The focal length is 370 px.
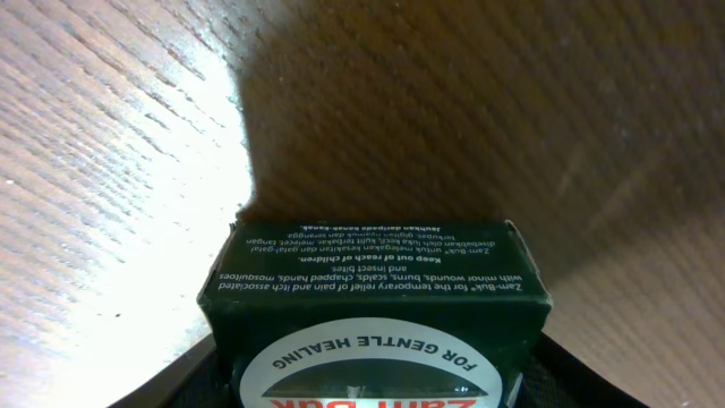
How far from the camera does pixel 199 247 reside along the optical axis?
0.299 ft

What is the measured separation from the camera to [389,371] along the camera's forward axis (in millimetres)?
71

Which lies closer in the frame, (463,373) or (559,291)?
(463,373)

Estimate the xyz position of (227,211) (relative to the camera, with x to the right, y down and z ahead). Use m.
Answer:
(-0.032, 0.002, 0.085)

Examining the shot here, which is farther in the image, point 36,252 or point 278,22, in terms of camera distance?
point 36,252

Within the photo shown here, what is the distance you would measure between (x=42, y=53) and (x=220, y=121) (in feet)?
0.11

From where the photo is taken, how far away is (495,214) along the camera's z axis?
3.32 inches

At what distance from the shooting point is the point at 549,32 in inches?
2.47

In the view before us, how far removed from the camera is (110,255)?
0.306 feet

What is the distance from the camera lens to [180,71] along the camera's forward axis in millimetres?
67

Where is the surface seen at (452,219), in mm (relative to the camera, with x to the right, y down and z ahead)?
(20, 3, 85)

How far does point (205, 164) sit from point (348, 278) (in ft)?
0.13

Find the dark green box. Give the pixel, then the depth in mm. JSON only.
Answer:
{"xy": [374, 285], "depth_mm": 66}

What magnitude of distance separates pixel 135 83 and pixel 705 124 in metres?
0.11

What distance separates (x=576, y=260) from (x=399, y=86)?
0.208 feet

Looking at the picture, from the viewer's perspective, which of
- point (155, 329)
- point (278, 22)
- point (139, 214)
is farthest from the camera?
point (155, 329)

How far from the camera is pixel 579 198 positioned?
8.2cm

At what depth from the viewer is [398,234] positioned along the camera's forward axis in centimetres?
7.9
